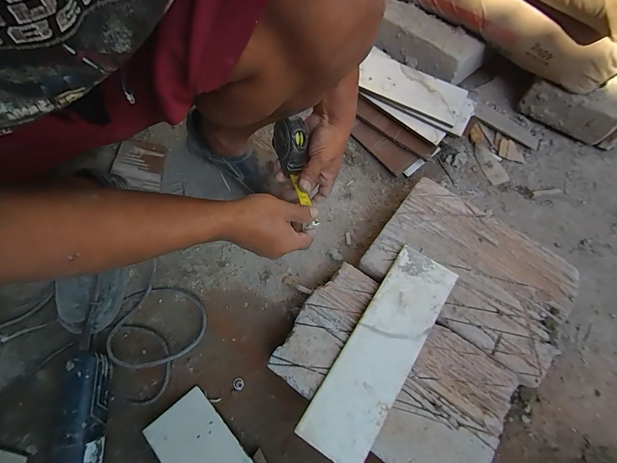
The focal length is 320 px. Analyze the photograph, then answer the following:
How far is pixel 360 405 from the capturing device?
41.8 cm

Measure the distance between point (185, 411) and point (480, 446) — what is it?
414 millimetres

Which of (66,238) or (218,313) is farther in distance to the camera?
(218,313)

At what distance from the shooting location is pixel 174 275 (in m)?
0.561

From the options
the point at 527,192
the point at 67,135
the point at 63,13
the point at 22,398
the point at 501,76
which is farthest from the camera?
the point at 501,76

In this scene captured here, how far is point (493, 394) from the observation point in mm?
428

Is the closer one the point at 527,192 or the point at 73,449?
the point at 73,449

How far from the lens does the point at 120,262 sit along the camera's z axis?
0.292 meters

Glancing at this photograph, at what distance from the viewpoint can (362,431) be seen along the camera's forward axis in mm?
406

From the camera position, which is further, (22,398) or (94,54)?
(22,398)

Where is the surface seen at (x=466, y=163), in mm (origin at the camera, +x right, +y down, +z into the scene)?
(318, -136, 638)

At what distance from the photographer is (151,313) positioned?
0.545 metres

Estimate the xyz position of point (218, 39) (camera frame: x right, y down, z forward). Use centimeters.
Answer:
(-6.0, -12.9, 21.2)

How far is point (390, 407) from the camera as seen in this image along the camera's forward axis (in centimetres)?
41.6

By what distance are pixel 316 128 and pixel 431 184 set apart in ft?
0.761

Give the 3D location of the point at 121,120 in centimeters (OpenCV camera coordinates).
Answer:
(-23.0, -13.7, 38.8)

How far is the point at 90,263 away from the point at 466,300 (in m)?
0.476

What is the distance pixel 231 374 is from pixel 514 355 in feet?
1.394

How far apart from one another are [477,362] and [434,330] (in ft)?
0.223

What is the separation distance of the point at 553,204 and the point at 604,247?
4.07 inches

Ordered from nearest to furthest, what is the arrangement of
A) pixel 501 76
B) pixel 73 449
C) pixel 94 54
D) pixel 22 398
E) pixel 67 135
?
pixel 94 54 < pixel 67 135 < pixel 73 449 < pixel 22 398 < pixel 501 76

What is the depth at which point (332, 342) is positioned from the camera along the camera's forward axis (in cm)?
45.8

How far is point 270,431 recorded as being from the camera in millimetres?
485
